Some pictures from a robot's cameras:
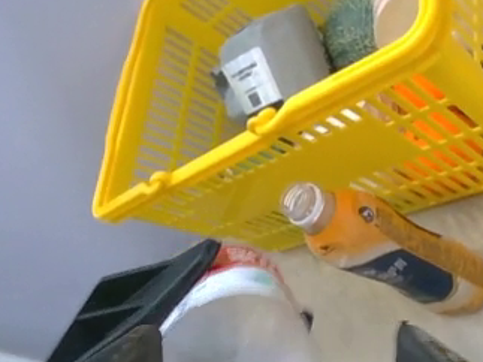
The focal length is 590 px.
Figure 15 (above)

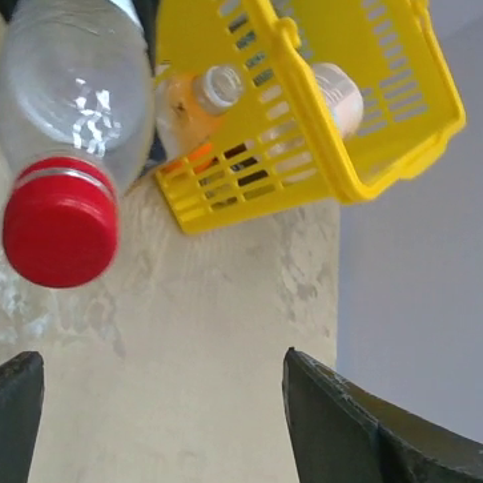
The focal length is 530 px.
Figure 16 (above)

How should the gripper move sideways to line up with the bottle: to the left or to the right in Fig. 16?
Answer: Left
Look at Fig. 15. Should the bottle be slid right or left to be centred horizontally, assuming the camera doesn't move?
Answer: Left
